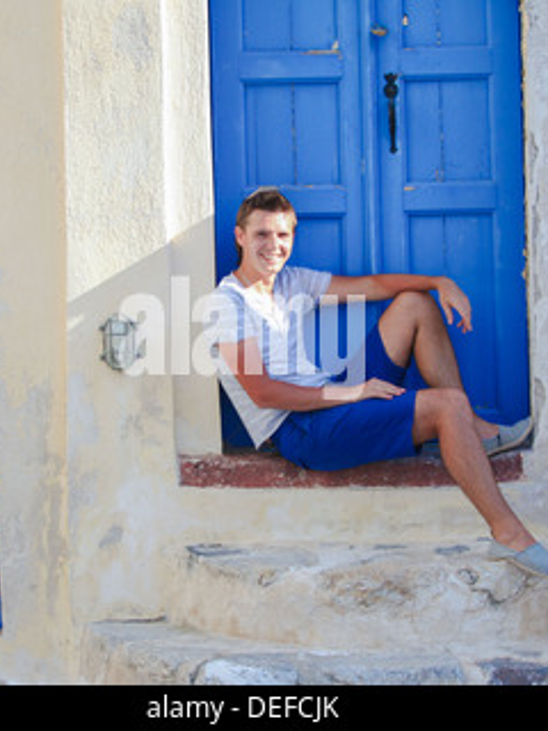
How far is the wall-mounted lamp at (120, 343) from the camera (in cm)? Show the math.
Edge pixels: (119, 316), (119, 371)
True size ≈ 19.4 cm
Size in pixels = 371 - 316 = 55 px
Focal length ≈ 1270 px
Distance = focal length × true size / size in pixels = 1270 × 19.4 / 55 = 448.0 cm
